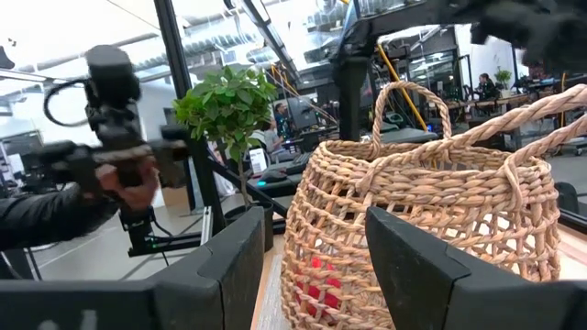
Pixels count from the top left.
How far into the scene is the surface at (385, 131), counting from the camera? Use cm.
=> 144.1cm
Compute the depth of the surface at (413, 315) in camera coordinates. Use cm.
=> 7.5cm
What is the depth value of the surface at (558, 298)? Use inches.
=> 1.5in
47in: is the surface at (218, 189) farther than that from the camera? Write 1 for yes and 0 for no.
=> 0
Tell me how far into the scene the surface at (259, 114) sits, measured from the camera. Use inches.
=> 25.0in
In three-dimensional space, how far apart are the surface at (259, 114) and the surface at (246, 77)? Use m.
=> 0.081m
